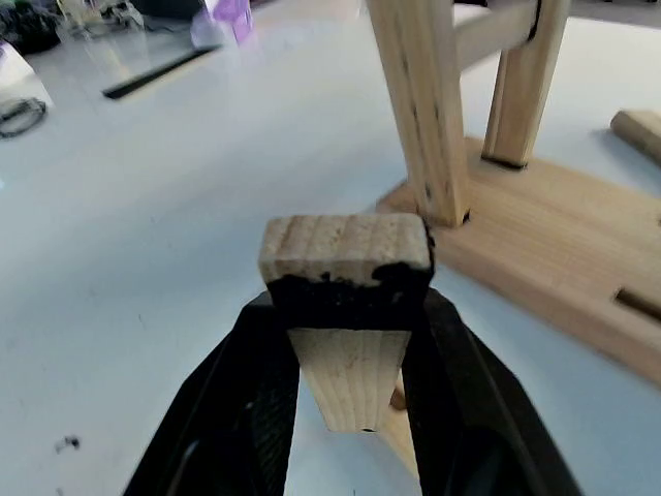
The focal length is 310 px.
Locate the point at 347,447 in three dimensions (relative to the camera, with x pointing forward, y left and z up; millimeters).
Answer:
(162, -3, -93)

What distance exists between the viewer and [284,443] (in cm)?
7.7

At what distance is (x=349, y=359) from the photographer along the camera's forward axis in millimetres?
85

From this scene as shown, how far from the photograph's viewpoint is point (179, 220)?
0.961ft

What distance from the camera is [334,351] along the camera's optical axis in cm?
8.2

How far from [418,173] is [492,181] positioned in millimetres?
90

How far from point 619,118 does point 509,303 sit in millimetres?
258

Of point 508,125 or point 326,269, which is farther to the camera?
point 508,125

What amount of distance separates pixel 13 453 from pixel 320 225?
0.807ft

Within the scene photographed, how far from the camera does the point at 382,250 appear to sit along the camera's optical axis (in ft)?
0.198

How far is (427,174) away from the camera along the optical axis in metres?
0.198

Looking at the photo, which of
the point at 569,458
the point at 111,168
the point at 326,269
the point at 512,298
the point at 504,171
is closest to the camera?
the point at 326,269

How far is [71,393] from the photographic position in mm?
197

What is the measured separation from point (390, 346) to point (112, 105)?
604 mm

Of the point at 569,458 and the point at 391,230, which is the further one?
the point at 569,458

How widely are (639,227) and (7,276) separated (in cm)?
49.3

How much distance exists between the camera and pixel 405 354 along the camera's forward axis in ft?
0.280

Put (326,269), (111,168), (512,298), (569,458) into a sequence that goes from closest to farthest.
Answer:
(326,269) < (569,458) < (512,298) < (111,168)

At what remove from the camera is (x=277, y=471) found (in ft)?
0.236

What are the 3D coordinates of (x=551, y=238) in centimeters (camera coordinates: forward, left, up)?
(21.3, -14.2, 2.0)

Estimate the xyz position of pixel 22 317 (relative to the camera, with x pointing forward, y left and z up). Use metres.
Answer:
(0.237, 0.244, -0.038)

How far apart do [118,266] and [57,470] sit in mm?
150

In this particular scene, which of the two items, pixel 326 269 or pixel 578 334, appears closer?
pixel 326 269
